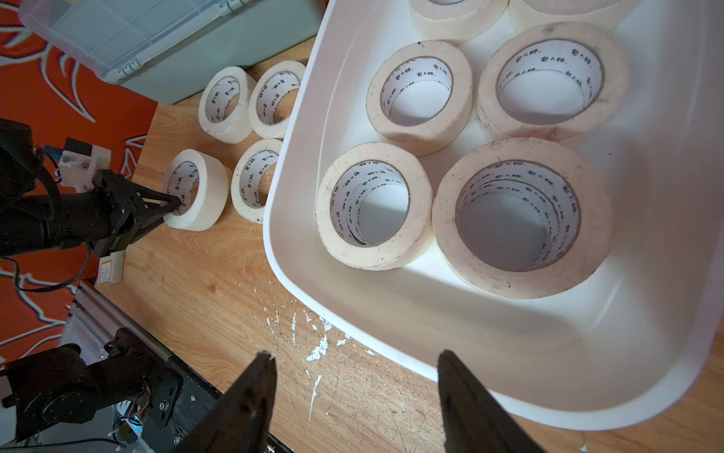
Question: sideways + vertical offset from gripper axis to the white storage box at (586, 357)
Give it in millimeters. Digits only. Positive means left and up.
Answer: [-175, -84]

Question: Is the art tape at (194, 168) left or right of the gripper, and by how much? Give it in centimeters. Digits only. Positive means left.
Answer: 26.6

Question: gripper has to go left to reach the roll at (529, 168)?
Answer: No

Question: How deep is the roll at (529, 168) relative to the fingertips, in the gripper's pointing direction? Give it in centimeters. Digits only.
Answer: 13.9

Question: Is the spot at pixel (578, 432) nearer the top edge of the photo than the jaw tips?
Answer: No

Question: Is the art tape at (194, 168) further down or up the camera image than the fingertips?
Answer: Up

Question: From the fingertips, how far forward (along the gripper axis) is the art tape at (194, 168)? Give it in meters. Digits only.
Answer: 0.342

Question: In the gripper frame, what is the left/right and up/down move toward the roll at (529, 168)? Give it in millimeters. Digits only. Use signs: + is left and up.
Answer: [-139, 33]

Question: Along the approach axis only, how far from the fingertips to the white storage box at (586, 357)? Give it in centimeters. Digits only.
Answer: 6.9

